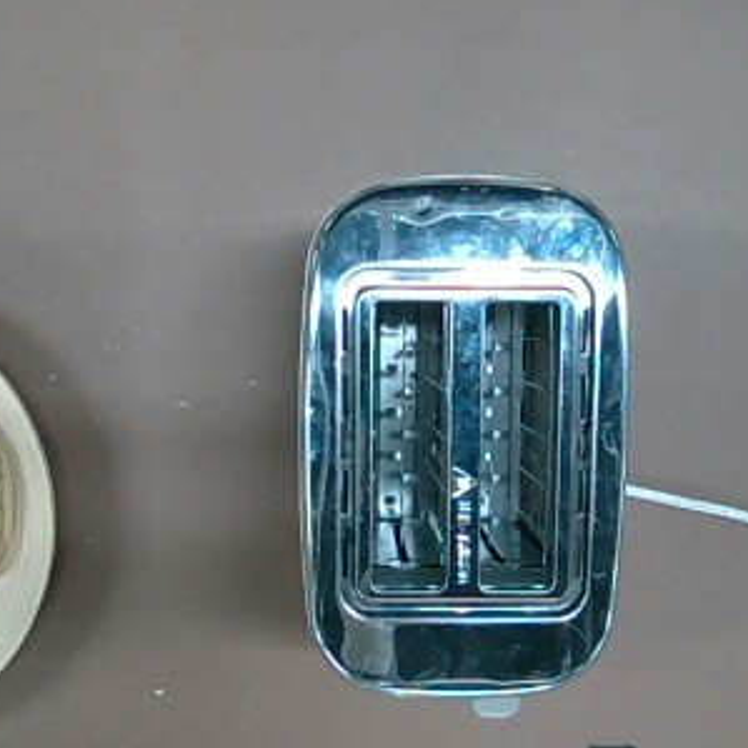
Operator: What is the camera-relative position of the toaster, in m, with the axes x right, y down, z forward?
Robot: (0.046, -0.031, 0.453)
